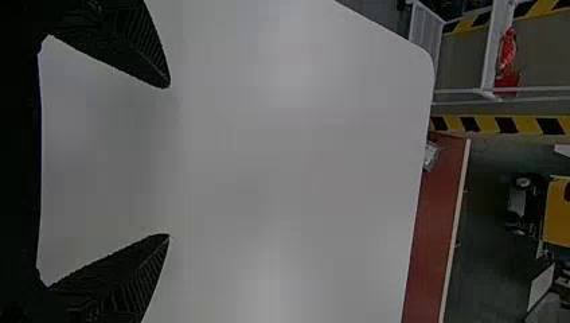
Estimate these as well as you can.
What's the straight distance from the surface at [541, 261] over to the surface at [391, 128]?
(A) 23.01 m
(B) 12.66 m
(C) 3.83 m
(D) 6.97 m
D
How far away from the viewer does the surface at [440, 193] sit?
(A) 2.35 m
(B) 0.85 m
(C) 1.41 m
A
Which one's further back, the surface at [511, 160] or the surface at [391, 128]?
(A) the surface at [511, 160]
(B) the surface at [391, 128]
A
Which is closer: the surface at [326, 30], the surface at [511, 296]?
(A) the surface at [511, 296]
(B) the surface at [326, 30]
B
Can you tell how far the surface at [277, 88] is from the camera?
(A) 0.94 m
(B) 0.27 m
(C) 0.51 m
B
